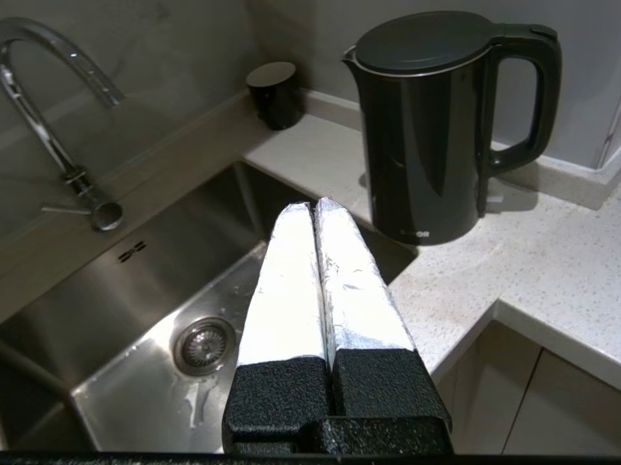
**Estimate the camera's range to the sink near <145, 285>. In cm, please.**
The depth is 62.4 centimetres.

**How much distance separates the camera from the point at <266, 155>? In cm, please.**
71.2 centimetres.

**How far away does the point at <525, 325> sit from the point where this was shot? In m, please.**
About 0.464 metres from the camera.

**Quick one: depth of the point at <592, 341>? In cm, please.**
It's about 42.0 centimetres away.

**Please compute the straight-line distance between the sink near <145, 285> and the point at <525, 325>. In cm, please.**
It's about 50.6 centimetres.

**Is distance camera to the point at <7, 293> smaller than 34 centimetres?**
no

